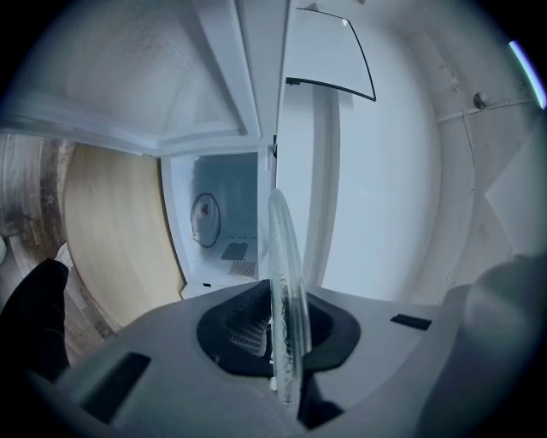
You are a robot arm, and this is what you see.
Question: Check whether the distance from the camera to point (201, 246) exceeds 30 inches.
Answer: No

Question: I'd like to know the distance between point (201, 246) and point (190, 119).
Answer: 13.1 inches

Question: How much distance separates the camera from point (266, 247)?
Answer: 10.1 inches

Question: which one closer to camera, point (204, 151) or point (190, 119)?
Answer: Point (190, 119)

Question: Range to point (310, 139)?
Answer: 35.6 inches

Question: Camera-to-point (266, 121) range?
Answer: 4.5 inches

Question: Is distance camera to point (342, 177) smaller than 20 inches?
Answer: No

